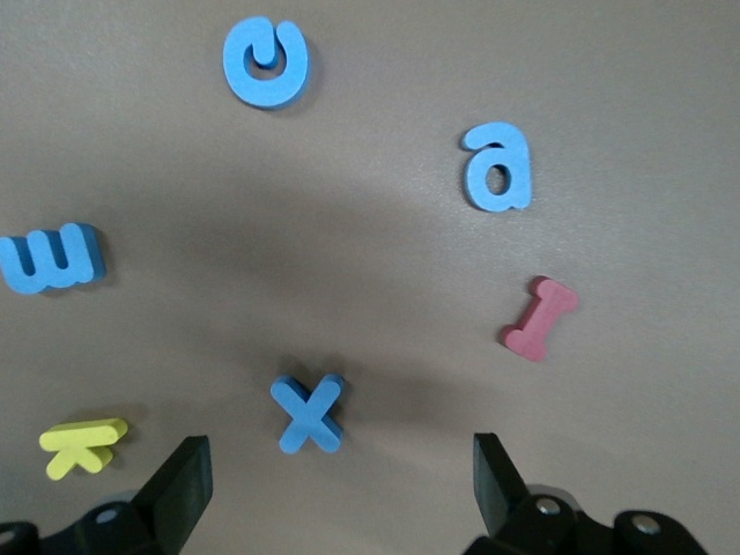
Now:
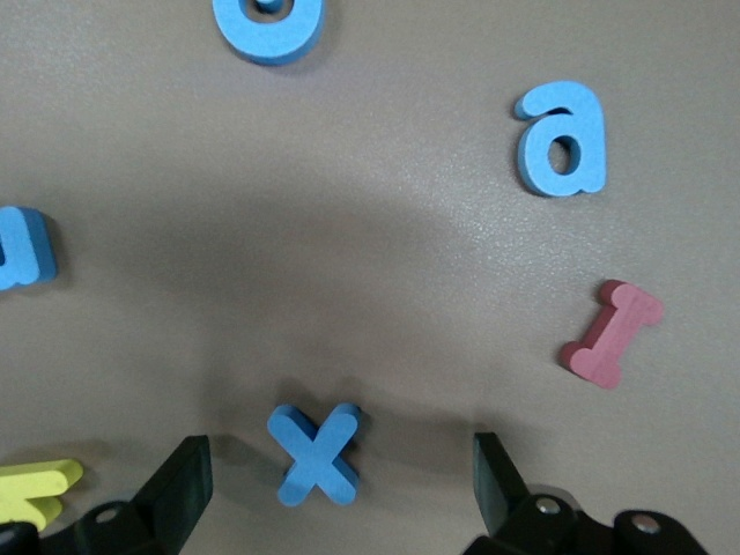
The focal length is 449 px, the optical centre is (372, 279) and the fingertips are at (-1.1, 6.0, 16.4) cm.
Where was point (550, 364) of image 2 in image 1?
[492, 342]
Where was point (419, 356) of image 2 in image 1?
[389, 335]
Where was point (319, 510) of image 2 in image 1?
[312, 456]
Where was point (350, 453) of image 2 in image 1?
[335, 412]
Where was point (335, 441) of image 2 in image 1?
[323, 403]
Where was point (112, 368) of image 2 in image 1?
[149, 347]
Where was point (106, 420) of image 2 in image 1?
[145, 387]
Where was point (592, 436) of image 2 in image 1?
[526, 399]
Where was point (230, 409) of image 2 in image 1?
[241, 378]
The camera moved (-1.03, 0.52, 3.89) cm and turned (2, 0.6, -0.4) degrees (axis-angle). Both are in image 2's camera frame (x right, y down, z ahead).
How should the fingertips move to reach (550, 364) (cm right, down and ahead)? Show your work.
Same point in image 1: (492, 342)
Lens distortion: small
Corrected for the turn = (492, 342) rotated by (-2, -0.6, 0.4) degrees = (487, 359)
Shift in x = 487 − 550 = -63 px
Pixels from centre = 487 − 372 = 115 px
Depth = (focal length × move right − pixels from centre × move ahead) ÷ shift = (449 × (-1.03) − 115 × 3.89) ÷ (-63) = (-462.47 − 447.35) ÷ (-63) = -909.82 ÷ (-63) = 14.4 cm
Right of the camera = (x − centre x) × depth ÷ focal length = (550 − 372) × 14.4 ÷ 449 = 5.7 cm
Down from the camera = (y − centre y) × depth ÷ focal length = (364 − 279) × 14.4 ÷ 449 = 2.7 cm
From the fingertips = (right, down, depth) − fingertips = (5.7, 2.7, 14.4) − (-1.1, 6.0, 16.4) = (6.8, -3.3, -2.0) cm
Is that point where the fingertips would close? no
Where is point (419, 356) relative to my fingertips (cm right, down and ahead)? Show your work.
Same point in image 1: (389, 335)
Lens distortion: small
Corrected for the turn = (389, 335) rotated by (-2, -0.6, 0.4) degrees = (384, 351)
Shift in x = 384 − 419 = -35 px
Pixels from centre = 384 − 372 = 12 px
Depth = (focal length × move right − pixels from centre × move ahead) ÷ shift = (449 × (-1.03) − 12 × 3.89) ÷ (-35) = (-462.47 − 46.68) ÷ (-35) = -509.15 ÷ (-35) = 14.5 cm
Right of the camera = (x − centre x) × depth ÷ focal length = (419 − 372) × 14.5 ÷ 449 = 1.5 cm
Down from the camera = (y − centre y) × depth ÷ focal length = (356 − 279) × 14.5 ÷ 449 = 2.5 cm
From the fingertips = (right, down, depth) − fingertips = (1.5, 2.5, 14.5) − (-1.1, 6.0, 16.4) = (2.6, -3.5, -1.9) cm
Is that point where the fingertips would close? no
